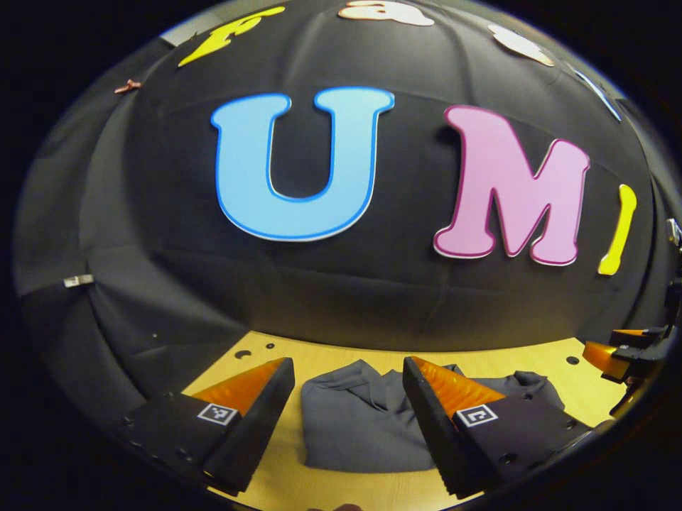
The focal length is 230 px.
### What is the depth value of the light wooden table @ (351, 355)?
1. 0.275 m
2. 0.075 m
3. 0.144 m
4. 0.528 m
4.

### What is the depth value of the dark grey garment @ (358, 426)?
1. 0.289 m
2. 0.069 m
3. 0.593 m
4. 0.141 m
1.

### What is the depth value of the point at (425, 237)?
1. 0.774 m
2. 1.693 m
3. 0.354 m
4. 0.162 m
3.

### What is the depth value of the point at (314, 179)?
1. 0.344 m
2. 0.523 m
1.

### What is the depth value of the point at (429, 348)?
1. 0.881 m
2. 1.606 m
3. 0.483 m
3.

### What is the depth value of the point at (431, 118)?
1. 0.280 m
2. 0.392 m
1.

